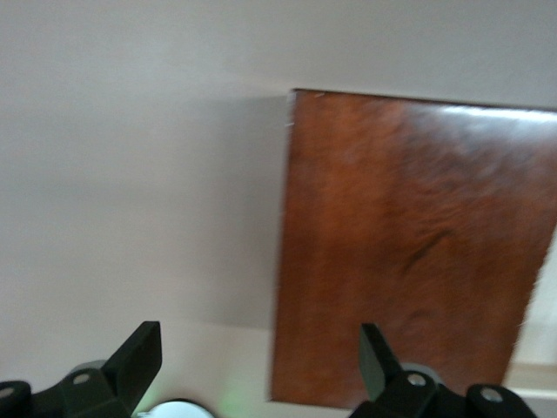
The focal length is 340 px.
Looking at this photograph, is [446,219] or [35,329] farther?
[35,329]

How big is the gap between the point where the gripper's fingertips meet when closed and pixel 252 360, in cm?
51.6

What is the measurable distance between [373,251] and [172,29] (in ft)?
1.35

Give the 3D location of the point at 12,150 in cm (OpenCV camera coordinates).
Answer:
(-43.4, -10.1, 54.0)

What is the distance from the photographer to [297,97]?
0.29 m

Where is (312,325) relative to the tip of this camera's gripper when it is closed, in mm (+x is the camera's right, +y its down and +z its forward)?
(44, 57, 192)

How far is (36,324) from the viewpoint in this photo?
638 mm

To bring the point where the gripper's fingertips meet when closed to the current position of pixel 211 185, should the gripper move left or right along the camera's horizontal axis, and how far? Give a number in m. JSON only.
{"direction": "left", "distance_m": 0.101}

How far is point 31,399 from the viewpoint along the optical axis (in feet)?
0.33

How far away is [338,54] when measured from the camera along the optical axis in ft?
1.54

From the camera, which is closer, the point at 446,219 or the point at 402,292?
the point at 446,219

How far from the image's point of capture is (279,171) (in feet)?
1.71

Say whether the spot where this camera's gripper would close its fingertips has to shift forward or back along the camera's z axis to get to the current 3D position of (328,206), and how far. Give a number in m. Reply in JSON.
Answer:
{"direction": "forward", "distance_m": 0.154}

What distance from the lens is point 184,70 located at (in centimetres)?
48.9

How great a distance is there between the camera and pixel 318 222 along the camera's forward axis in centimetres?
32.3

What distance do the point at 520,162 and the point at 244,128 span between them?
351 millimetres

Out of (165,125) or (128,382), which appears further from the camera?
(165,125)

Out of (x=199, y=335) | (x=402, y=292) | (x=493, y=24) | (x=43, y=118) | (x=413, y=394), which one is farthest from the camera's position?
(x=199, y=335)

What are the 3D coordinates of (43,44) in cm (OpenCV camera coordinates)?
(-34.7, -24.6, 49.0)

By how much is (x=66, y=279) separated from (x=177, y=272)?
0.21m

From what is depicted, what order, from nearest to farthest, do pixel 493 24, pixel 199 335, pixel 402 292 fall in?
pixel 402 292 < pixel 493 24 < pixel 199 335

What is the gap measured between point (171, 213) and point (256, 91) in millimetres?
238

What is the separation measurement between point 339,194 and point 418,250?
0.311ft

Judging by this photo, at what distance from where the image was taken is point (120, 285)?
0.60 m

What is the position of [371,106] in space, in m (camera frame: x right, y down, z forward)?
(0.077, -0.091, 0.289)

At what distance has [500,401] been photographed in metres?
0.09

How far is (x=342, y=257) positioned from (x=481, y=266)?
13.5 centimetres
